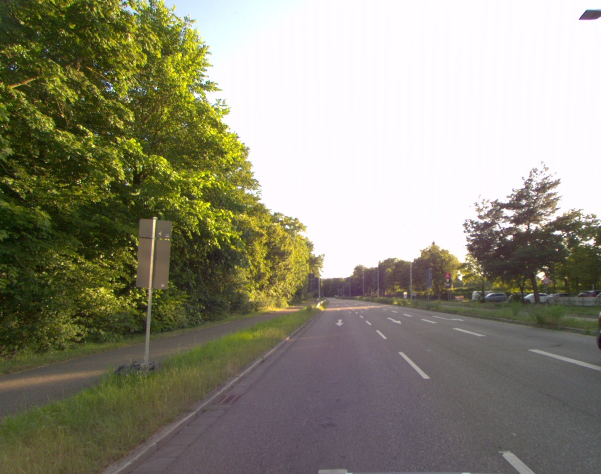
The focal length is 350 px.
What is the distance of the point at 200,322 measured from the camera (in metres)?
18.0

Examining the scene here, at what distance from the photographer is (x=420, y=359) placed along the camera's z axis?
8030 mm

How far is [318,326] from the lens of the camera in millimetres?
19010

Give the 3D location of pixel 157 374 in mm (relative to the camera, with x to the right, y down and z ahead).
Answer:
(-2571, 2521, 6400)

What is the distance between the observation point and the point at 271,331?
47.6 feet

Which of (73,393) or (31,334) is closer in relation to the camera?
(73,393)

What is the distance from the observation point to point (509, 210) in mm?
38729

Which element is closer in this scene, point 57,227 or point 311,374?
point 311,374

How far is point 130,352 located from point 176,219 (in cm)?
450

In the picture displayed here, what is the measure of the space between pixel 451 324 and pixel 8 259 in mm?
16264

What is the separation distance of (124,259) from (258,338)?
16.0 feet

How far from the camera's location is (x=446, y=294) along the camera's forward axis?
71.3m

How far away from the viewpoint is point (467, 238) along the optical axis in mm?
38369

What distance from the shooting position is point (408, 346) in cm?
1002

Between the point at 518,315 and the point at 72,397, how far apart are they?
57.7 feet

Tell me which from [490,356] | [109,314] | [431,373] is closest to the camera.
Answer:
[431,373]

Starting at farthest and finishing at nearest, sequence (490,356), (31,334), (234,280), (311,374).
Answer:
(234,280) → (31,334) → (490,356) → (311,374)

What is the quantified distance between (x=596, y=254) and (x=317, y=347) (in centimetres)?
5083

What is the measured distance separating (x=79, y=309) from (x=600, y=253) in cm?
5641

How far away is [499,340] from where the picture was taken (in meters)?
10.4

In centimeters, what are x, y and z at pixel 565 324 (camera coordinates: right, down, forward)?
(1002, 320, 1144)

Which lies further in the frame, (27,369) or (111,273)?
(111,273)

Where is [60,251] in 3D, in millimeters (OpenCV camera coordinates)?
(-5911, 474, 9760)
